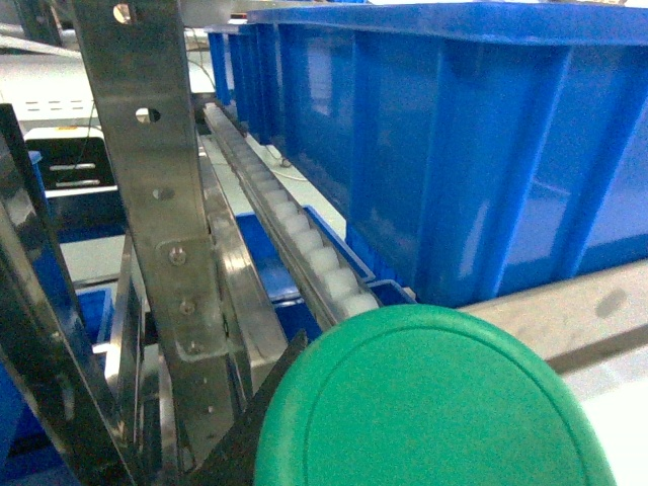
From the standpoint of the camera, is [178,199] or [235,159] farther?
[235,159]

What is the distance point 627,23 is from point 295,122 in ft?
1.151

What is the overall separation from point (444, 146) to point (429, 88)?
0.032 meters

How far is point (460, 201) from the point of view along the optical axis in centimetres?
20.9

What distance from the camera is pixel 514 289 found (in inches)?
9.82

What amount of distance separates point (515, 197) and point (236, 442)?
0.608 feet

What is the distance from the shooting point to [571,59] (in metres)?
0.176

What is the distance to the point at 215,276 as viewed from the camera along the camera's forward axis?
30.6 centimetres

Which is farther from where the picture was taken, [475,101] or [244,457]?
[475,101]

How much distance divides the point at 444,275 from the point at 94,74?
21.7 centimetres

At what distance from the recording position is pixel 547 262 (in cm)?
25.2

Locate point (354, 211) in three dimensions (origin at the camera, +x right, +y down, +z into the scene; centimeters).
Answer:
(2.1, -3.1, 33.0)

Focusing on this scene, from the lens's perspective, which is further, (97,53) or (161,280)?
(161,280)

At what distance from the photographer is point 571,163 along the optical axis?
0.708 feet

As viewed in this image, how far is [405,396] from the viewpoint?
0.069 meters

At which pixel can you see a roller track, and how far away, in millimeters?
(304,244), 360 millimeters

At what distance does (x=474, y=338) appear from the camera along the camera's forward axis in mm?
73

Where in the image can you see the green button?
(429, 404)

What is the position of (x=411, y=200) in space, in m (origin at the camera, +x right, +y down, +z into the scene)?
(0.051, -0.030, 0.253)
